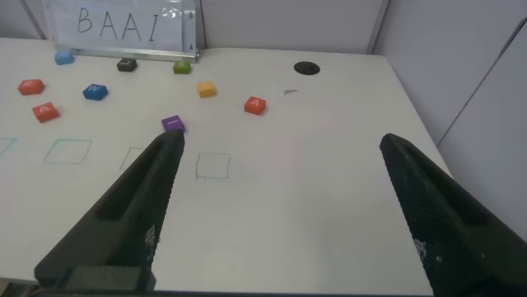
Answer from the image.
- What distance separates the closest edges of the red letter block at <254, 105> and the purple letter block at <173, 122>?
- 11.2 cm
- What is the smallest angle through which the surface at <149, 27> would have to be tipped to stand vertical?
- 27°
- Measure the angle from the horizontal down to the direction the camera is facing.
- 46°
